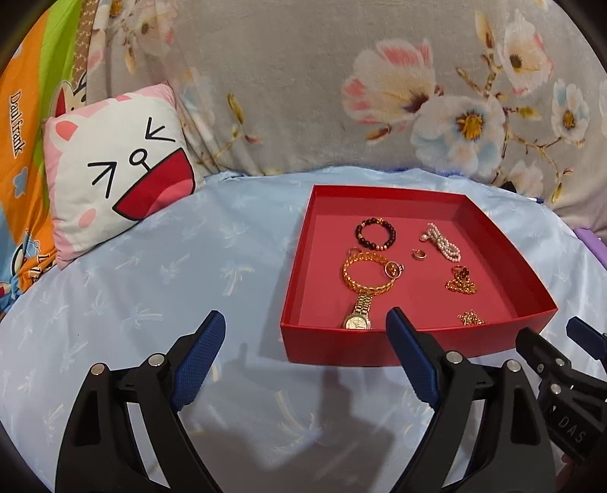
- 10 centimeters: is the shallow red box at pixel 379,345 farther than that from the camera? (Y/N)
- Y
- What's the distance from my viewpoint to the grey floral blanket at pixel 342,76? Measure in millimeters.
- Somewhere near 334 millimeters.
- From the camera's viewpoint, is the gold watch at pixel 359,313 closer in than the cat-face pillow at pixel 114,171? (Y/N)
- Y
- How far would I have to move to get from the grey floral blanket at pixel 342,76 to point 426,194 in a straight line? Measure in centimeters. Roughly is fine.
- The distance is about 26 centimeters.
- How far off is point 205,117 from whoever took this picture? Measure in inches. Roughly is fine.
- It's 17 inches away.
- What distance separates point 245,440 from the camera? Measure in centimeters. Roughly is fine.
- 11 centimeters.
